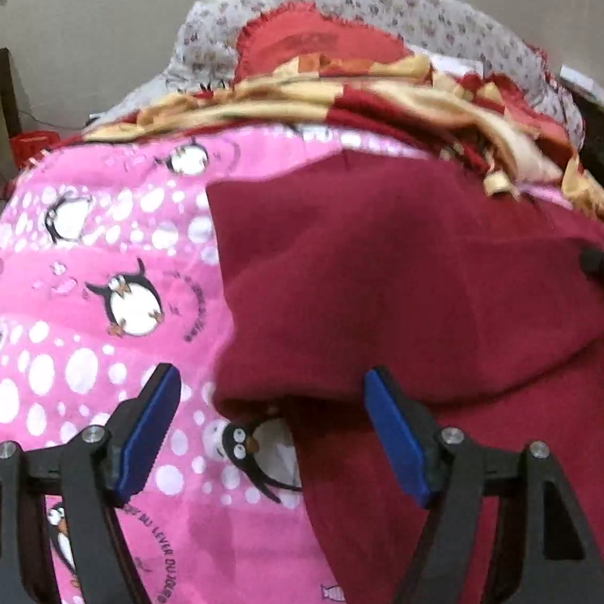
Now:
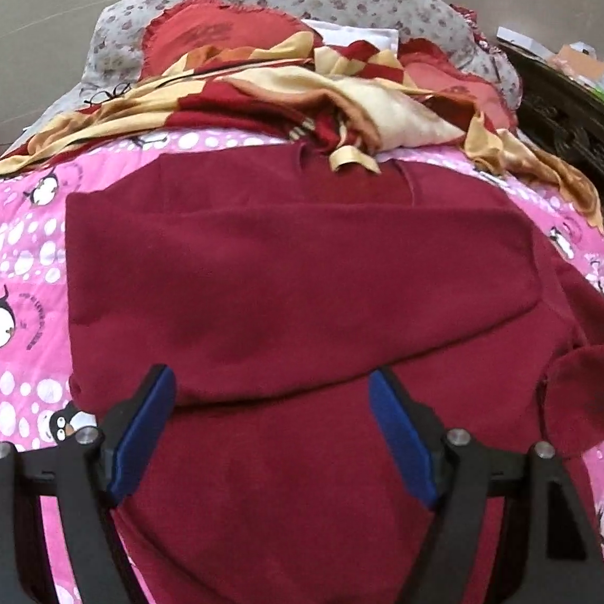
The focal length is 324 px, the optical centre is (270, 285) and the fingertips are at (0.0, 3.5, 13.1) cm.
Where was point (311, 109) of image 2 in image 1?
[456, 132]
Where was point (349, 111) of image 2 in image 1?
[495, 141]
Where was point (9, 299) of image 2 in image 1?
[149, 276]
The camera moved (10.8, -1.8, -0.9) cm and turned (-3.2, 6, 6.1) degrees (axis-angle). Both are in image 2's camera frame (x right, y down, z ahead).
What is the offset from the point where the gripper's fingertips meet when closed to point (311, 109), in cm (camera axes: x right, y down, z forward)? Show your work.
In image 1: (456, 132)
Lens distortion: too large to triangulate
Depth by eye ≈ 28.9 cm
Right of the camera ≈ 4.1 cm
Down from the camera ≈ -17.7 cm
From the fingertips = (right, down, depth) − fingertips = (4.1, -17.7, 28.9) − (0.0, 3.5, 13.1) = (4.1, -21.2, 15.8) cm
Between the fingers? no
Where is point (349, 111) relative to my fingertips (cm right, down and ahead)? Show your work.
In image 1: (495, 141)
Lens distortion: too large to triangulate
Depth by eye ≈ 26.0 cm
Right of the camera ≈ 7.3 cm
Down from the camera ≈ -16.0 cm
From the fingertips = (right, down, depth) − fingertips = (7.3, -16.0, 26.0) − (0.0, 3.5, 13.1) = (7.3, -19.5, 12.9) cm
Between the fingers? no
